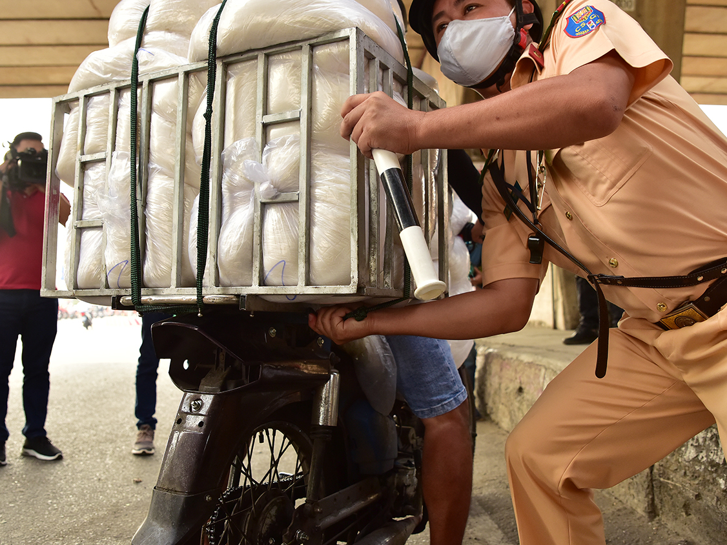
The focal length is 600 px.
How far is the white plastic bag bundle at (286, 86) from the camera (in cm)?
137.9
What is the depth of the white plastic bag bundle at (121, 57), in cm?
168.5
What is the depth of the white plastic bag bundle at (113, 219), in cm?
156.1
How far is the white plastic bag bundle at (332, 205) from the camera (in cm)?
129.6
